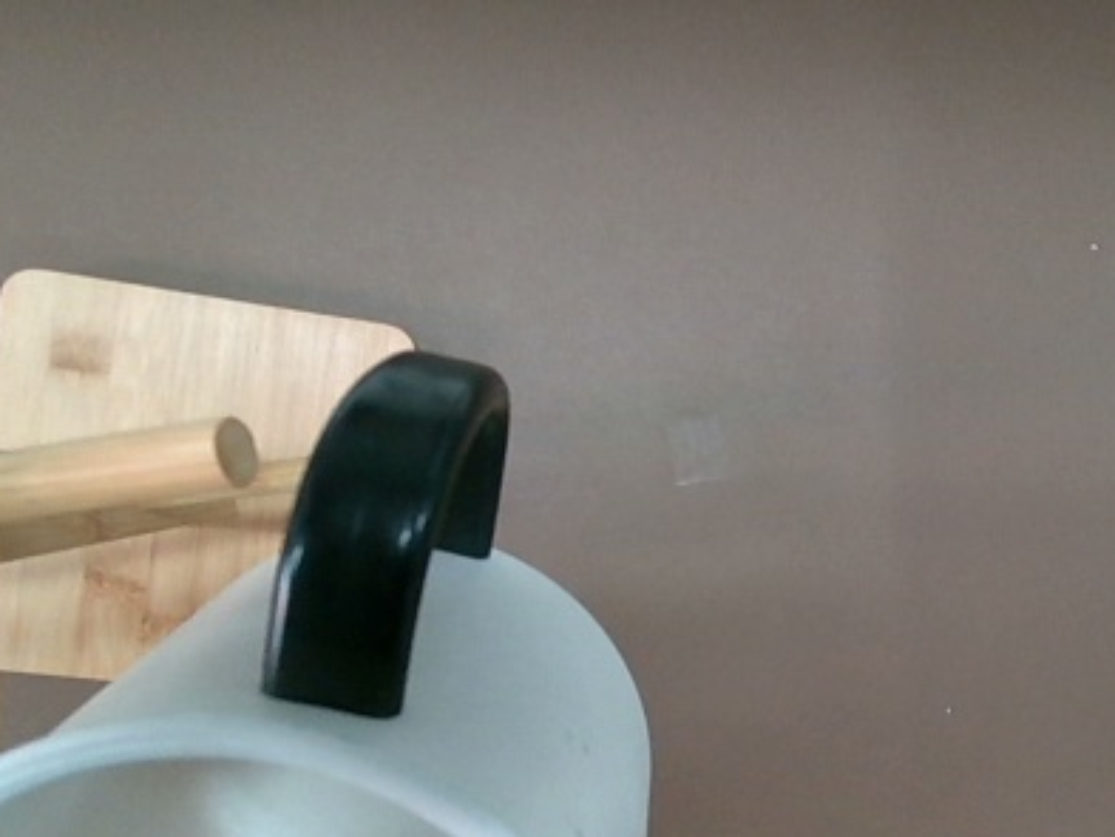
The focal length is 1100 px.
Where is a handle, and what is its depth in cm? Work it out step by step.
Position in the image: (407, 463)
Edge pixels: (346, 709), (434, 357)
Apparent size = √((434 - 346)² + (709 - 357)²) = 363 px
Physical size ≈ 4.6 cm
Depth = focal length × physical size / apparent size = 1100 × 4.6 / 363 = 13.9 cm
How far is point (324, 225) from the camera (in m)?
0.46
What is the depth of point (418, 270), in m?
0.47
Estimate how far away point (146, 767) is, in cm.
17.8
